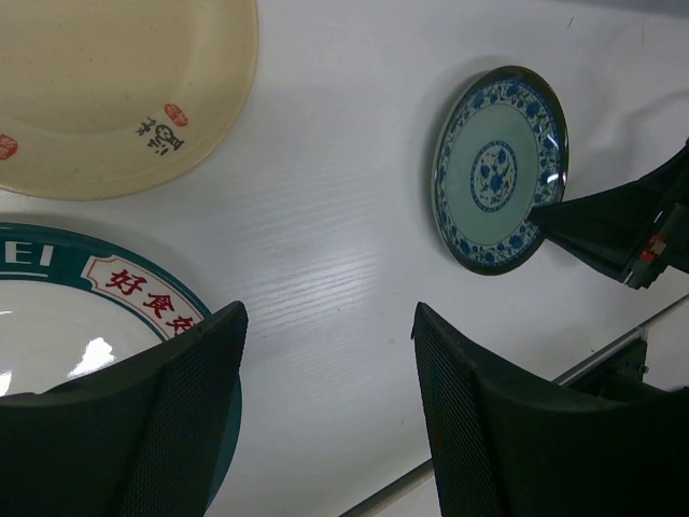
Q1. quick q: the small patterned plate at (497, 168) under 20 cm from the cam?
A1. no

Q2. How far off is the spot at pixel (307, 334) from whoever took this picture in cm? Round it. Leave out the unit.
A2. 27

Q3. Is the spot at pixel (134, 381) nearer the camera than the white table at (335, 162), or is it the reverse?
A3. spot at pixel (134, 381)

